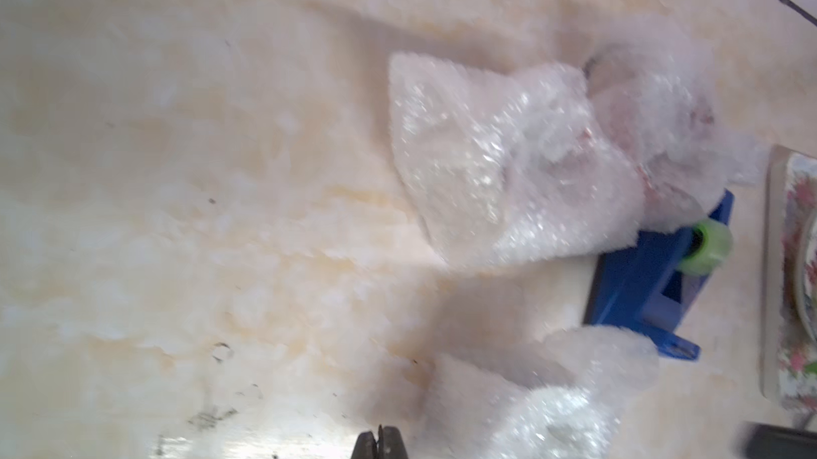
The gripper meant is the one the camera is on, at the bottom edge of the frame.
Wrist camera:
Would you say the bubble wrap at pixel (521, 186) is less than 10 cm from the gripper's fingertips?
No.
